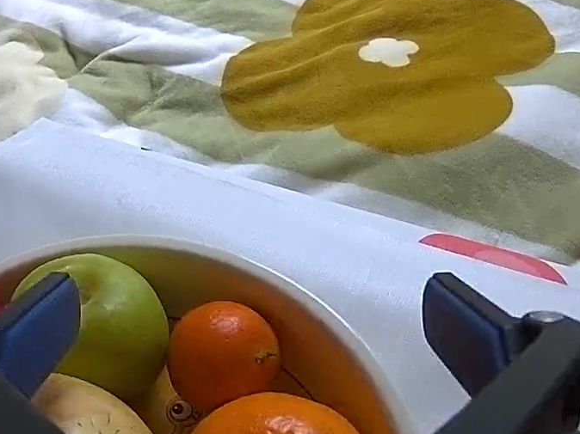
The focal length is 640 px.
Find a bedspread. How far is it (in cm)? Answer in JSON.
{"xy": [564, 34], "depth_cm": 55.4}
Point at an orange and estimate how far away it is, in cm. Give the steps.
Position in the image: (225, 352)
Endpoints: (169, 372), (273, 332)
Span in the image = sqrt((273 - 169)**2 + (372 - 332)**2) = 111 px
Actual span ~ 3.5 cm
Distance from the camera = focal length * actual span / span in the image = 640 * 3.5 / 111 = 20.2 cm
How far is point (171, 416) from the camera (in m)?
0.18
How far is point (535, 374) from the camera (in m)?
0.08
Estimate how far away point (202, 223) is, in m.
0.27
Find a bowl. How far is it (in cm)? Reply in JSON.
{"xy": [325, 363], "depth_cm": 18.8}
